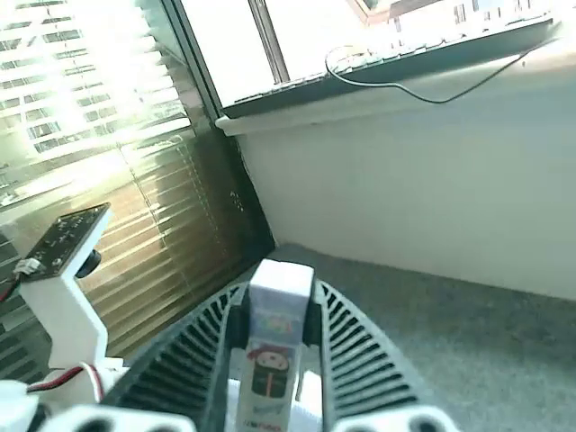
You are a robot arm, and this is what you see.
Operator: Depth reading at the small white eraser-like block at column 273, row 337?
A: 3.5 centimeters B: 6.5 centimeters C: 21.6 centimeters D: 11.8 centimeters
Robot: D
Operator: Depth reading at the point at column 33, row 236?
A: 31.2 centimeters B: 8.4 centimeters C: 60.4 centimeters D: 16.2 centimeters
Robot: C
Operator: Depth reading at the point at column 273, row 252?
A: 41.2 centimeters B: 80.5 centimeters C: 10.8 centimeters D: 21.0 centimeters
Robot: B
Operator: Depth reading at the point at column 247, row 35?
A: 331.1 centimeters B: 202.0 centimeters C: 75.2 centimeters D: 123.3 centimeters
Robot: C
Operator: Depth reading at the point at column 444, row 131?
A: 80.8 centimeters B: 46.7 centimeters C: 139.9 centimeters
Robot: B
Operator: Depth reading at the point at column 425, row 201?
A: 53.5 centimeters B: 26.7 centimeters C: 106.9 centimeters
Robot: A
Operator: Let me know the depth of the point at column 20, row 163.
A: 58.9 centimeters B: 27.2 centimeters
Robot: A
